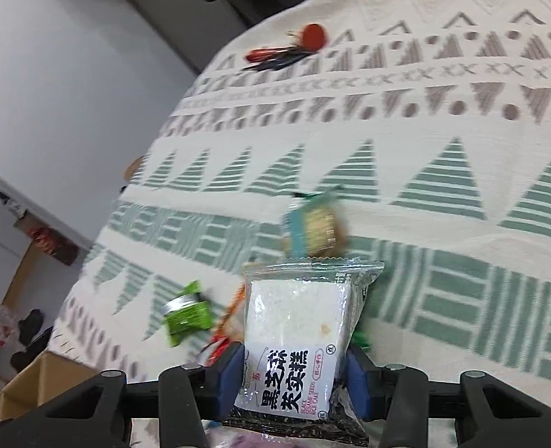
Which has more distance from the camera: the point at column 159, row 219 or the point at column 424, row 65?
A: the point at column 424, row 65
B: the point at column 159, row 219
B
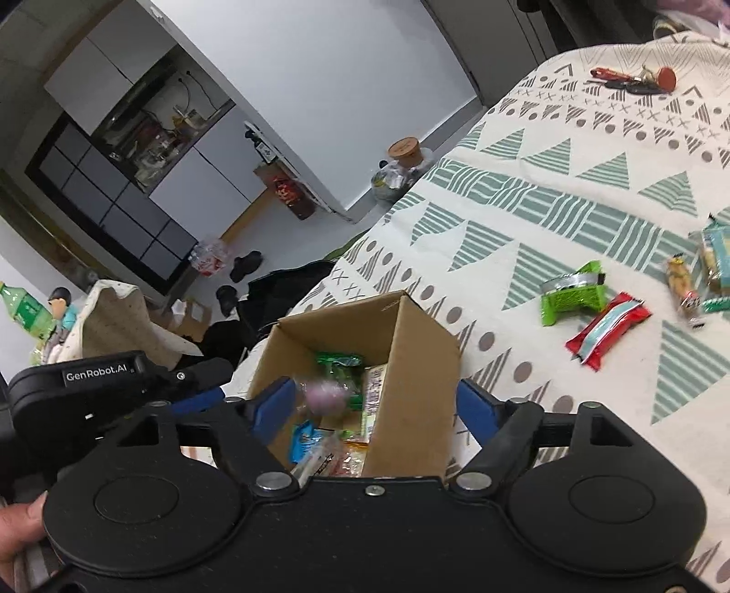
Which has more distance from the camera: the point at column 127, row 189 or the point at column 354, row 92?
A: the point at column 127, row 189
B: the point at column 354, row 92
A
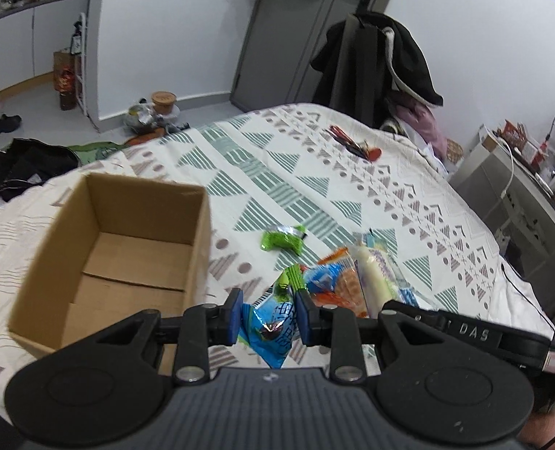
Which has more distance from the camera: the point at column 305, row 119 or the point at column 404, row 108?
A: the point at column 404, row 108
B: the point at column 305, row 119
A
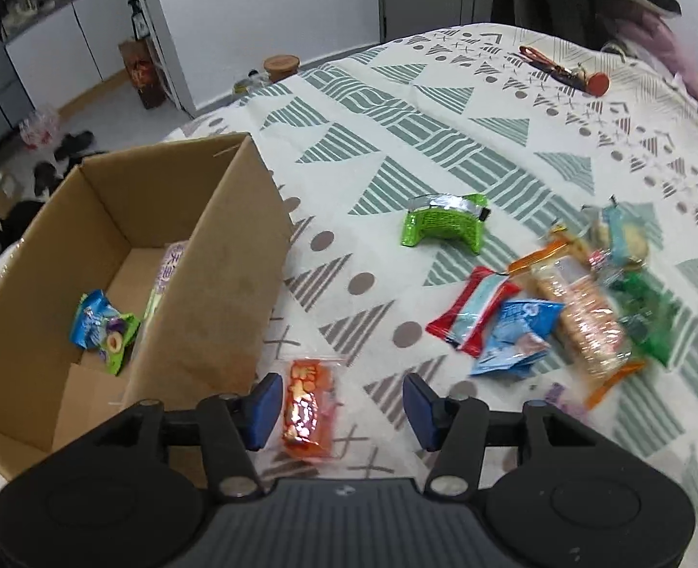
Which has more distance from the camera: the point at column 290, row 281 or the point at column 176, row 161?
A: the point at column 176, row 161
B: the point at column 290, row 281
B
